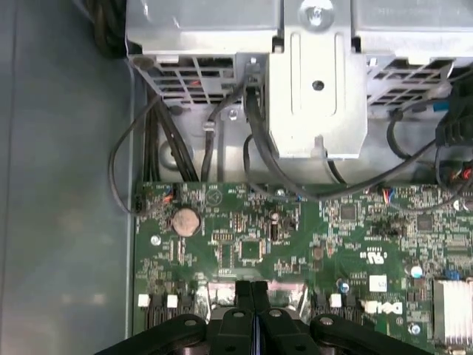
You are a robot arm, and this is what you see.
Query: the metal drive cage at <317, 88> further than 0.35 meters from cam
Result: nope
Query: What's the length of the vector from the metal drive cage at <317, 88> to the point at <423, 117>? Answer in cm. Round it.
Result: They're about 15 centimeters apart.
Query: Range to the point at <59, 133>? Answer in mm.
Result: The point at <59, 133> sits about 131 millimeters away.
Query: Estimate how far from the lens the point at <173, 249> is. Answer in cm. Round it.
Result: Around 22 centimeters.
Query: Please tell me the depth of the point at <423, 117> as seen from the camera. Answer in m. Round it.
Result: About 0.24 meters from the camera.
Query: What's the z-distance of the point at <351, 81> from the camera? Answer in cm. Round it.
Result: Roughly 14 centimeters.
